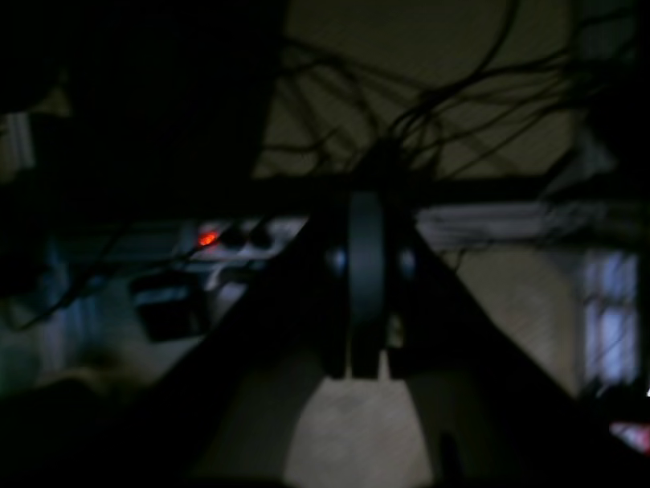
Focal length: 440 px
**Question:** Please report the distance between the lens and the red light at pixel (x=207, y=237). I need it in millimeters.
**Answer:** Approx. 569 millimeters.

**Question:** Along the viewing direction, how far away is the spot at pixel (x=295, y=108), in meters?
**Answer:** Approx. 0.587 meters.

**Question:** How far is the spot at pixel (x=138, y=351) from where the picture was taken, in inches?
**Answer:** Approx. 25.3 inches.

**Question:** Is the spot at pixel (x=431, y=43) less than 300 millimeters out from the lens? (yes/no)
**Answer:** No.

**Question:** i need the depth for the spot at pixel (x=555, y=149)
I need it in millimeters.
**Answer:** Approx. 495 millimeters.

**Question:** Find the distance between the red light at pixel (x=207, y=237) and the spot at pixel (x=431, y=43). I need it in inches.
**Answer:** Approx. 14.5 inches.

